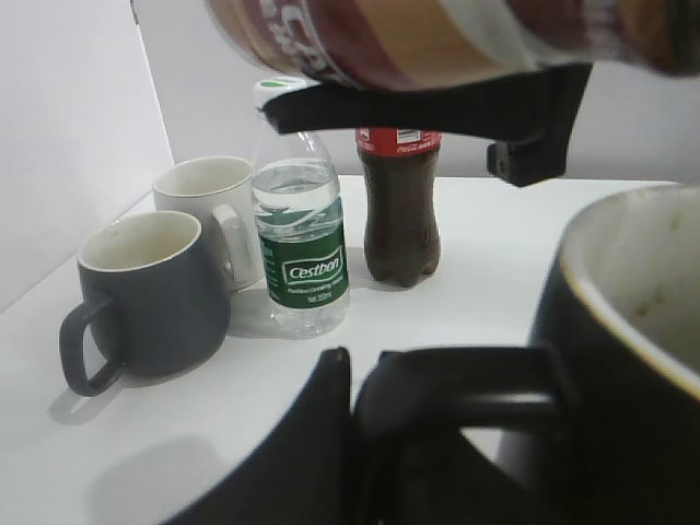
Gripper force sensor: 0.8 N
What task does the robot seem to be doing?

It seems to be holding a bottle while moving it near some mugs, perhaps to pour from it.

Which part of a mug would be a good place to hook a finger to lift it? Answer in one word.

Handle

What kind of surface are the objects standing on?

They are standing on a plain white surface.

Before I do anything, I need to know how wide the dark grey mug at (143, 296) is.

10.0 cm.

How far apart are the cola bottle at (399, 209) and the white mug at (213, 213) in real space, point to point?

13.9 cm.

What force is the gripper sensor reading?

The gripper force sensor is reading 0.8 N.

